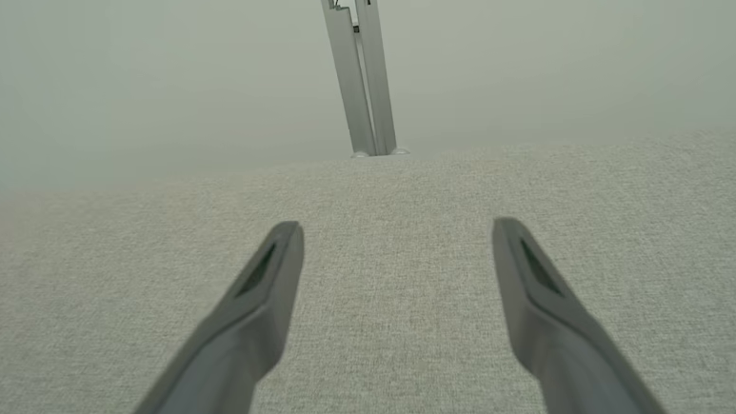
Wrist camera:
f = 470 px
Find out if the spot at (615, 300) is farther than 14 cm from the camera
Answer yes or no.
yes

Tell me how far into the scene the spot at (384, 167) sits, measured from the camera. (Unit: cm) Number only.
44.2

How far is the spot at (254, 343) from where the picture was taken? (Unit: cm) Number only.
8.3

Is the distance from the camera to the spot at (236, 404) greater than the distance to the spot at (21, 275)? Answer yes or no.
no

What's the depth of the spot at (238, 371) in this frame? (Unit: cm) Number only.
7.6

How far off is the spot at (615, 300) from the spot at (254, 343)? (Unit: cm) Number only.
22.9

